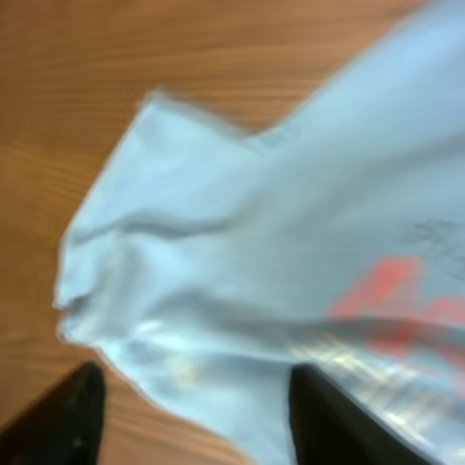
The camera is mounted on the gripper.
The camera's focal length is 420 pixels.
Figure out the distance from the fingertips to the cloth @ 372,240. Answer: roughly 0.190 metres
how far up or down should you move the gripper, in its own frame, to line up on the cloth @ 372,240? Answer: 0.038 metres down
